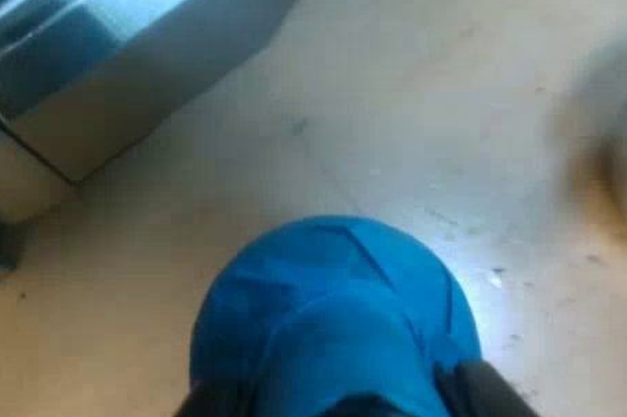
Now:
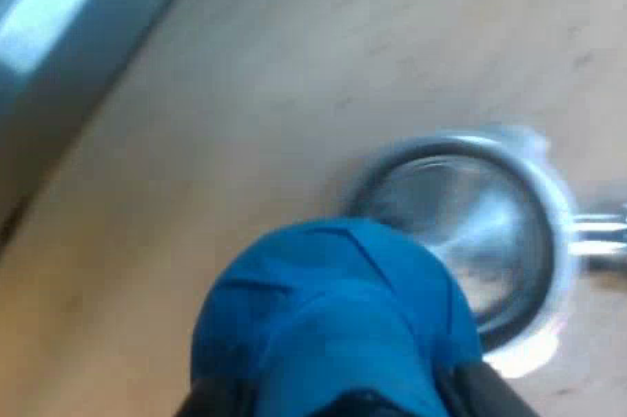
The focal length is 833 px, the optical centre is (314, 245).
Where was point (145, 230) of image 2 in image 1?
[408, 70]
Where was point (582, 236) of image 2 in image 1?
out of view
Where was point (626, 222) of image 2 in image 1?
out of view
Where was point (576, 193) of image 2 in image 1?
out of view
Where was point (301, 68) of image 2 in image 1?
out of view
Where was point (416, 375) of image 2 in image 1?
on the gripper
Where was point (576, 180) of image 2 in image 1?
out of view
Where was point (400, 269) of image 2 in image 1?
moved
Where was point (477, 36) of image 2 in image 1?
out of view
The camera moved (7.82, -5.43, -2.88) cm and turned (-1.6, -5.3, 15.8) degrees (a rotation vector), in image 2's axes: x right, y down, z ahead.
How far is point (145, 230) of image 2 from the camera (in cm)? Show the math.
Match in image 1: (408, 70)
Lens distortion: small
With the camera's turn undone = (408, 70) rotated by (1.6, 5.3, -15.8) degrees = (431, 13)
Shift in x = 431 - 145 = 286 px
Pixels from centre = 431 - 314 = 117 px
Depth = (focal length · move right - pixels from centre · move ahead) / shift = (833 · 7.82 - 117 · (-2.88)) / 286 = (6514.06 - (-336.96)) / 286 = 6851.02 / 286 = 24.0 cm
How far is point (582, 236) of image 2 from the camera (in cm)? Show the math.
Match in image 1: out of view, so can't triangulate
Depth ≈ 22.1 cm
